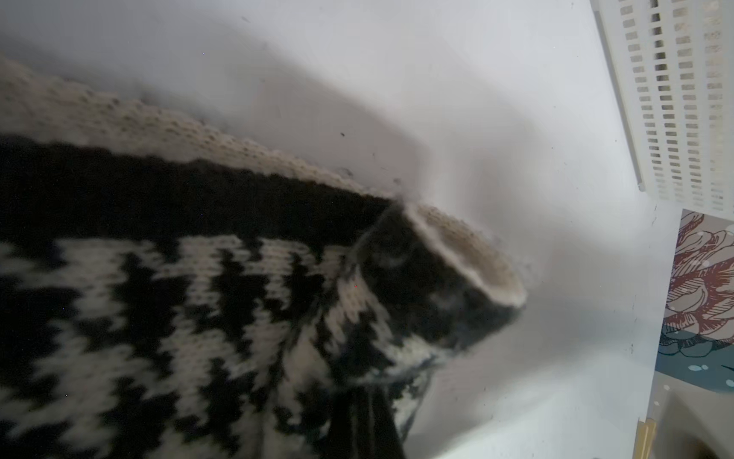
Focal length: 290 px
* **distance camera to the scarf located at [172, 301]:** 7.3 centimeters
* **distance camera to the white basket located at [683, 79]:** 22.5 centimeters
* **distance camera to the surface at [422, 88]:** 13.0 centimeters
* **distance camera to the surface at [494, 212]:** 17.6 centimeters
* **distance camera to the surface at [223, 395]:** 8.3 centimeters
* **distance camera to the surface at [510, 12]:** 16.4 centimeters
